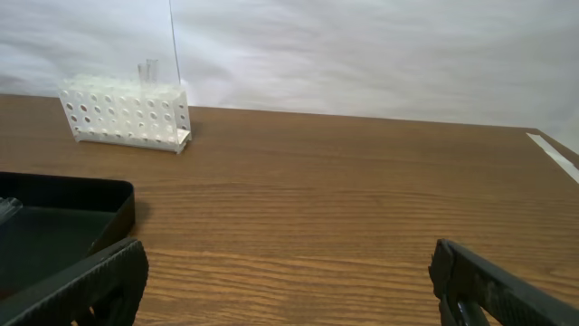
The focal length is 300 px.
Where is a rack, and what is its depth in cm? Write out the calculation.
Location: (127, 114)
Endpoints: (63, 105), (188, 119)
Apparent size = √((188 − 63)² + (119 − 105)²) = 126 px
Physical size ≈ 18.4 cm
Distance = focal length × physical size / apparent size = 300 × 18.4 / 126 = 43.8 cm
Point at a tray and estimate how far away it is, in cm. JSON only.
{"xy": [67, 192], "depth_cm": 33.3}
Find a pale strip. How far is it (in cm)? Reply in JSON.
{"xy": [553, 155], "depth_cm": 55.5}
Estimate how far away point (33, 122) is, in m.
0.522
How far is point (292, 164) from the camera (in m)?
0.466
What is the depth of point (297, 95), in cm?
61.8
